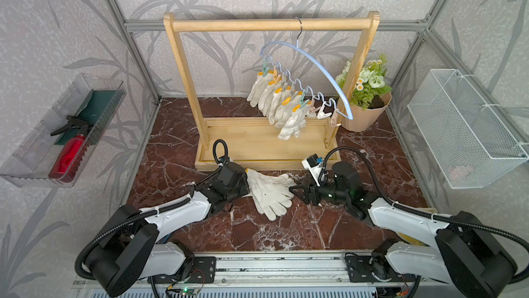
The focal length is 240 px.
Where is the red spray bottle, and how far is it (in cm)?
(65, 166), 57.1 cm
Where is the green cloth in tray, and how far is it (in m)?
(94, 111), 0.738 m
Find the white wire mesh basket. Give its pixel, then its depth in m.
(475, 150), 0.626 m
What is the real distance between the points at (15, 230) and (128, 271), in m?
0.378
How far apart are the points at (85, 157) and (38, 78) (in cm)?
23.2
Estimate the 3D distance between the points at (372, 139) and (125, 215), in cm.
97.0
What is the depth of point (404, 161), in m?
1.007
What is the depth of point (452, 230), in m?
0.467
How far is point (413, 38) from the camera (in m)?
1.025
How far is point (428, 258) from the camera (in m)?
0.528
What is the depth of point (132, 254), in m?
0.419
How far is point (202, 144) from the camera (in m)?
0.992
